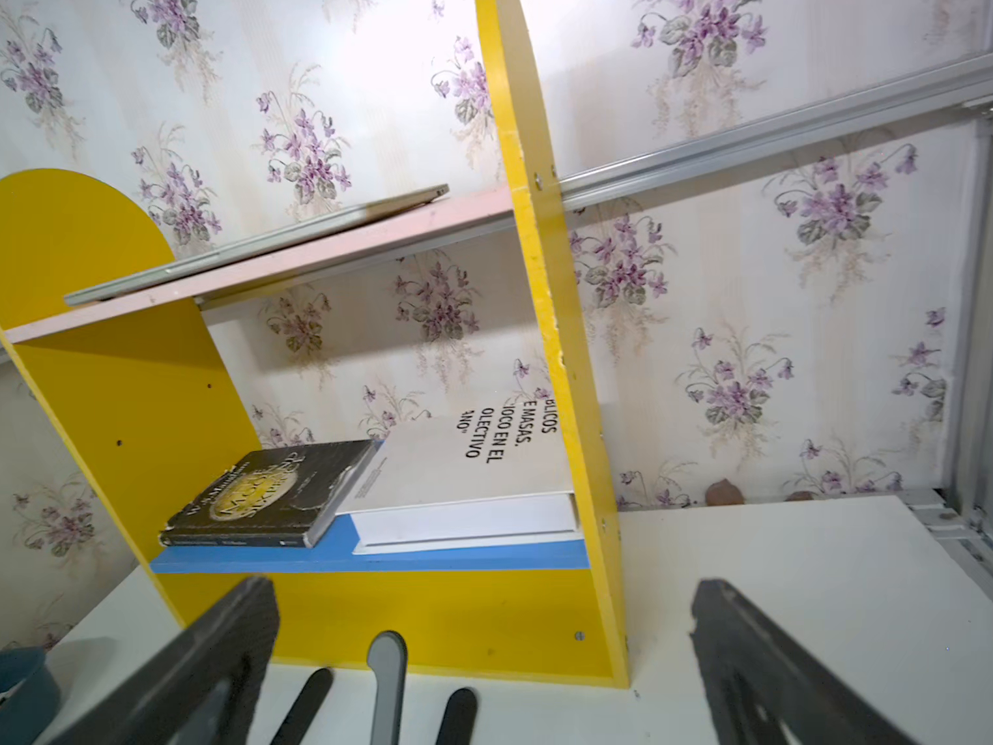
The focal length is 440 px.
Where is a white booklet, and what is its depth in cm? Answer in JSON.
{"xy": [464, 480], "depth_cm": 39.6}
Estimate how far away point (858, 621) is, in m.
0.386
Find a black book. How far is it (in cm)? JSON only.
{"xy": [272, 502], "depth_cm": 50.1}
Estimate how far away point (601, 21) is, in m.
0.437
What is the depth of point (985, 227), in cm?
40.9
